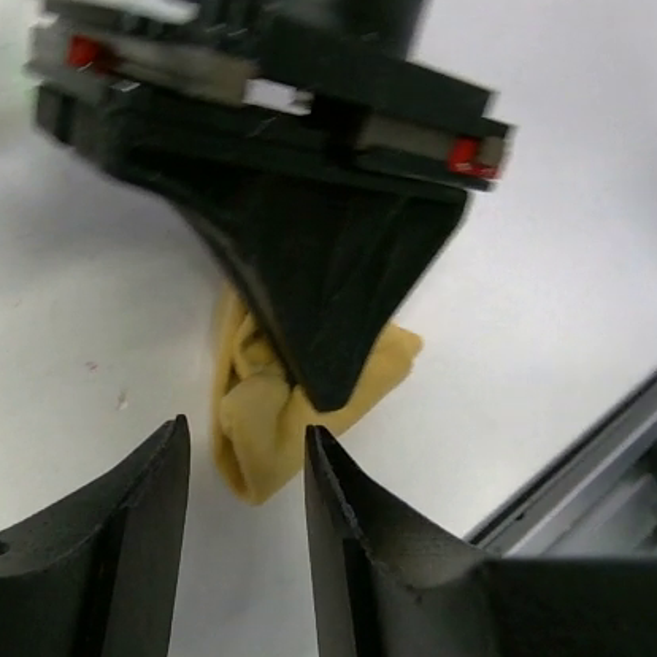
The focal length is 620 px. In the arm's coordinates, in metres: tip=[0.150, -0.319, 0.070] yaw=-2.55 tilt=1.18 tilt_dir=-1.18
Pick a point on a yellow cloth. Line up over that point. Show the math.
Yellow cloth: pixel (264, 413)
Spot straight below the gripper: (171, 458)
Error right in the image: about 0.023 m
Error up in the image: about 0.014 m
Image right, in the arm's axes = (cos(yaw), sin(yaw)) = (cos(-2.55), sin(-2.55)) = (-0.830, -0.558)
Image up, in the arm's axes = (-sin(yaw), cos(yaw)) = (0.558, -0.830)
Move = error right * image right + error up * image up = 0.023 * (-0.830, -0.558) + 0.014 * (0.558, -0.830) = (-0.011, -0.024) m
Target = tip + move = (0.150, -0.319) + (-0.011, -0.024) = (0.139, -0.343) m
Length of the move = sqrt((-0.011)^2 + (-0.024)^2) = 0.026 m
Lined up before the move (within 0.02 m)? 0.026 >= 0.02, so no
